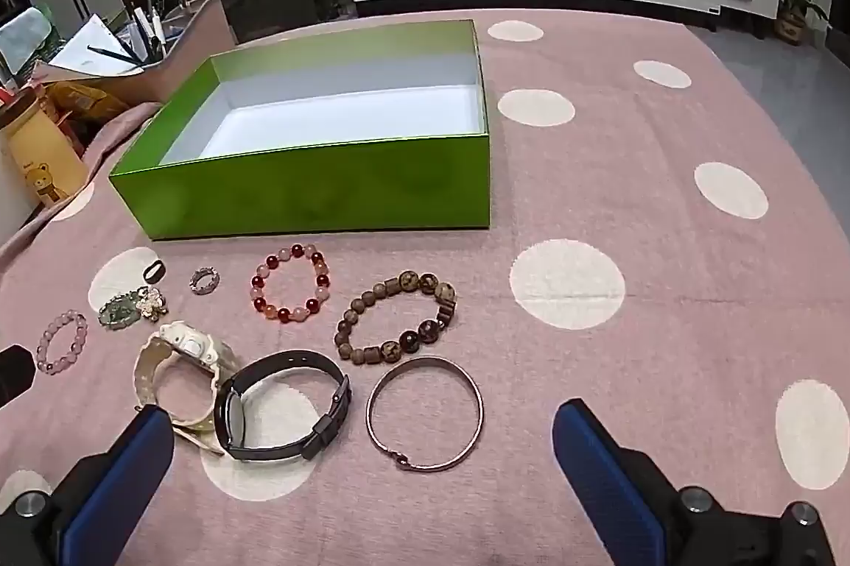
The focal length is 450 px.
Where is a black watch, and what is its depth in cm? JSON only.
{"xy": [226, 414], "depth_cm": 21.2}
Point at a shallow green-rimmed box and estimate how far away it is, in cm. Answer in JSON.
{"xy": [255, 171], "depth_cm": 28.0}
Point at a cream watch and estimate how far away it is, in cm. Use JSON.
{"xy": [177, 338], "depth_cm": 23.1}
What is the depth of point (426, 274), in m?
0.27
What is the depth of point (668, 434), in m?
0.18
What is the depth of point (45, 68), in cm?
40.7
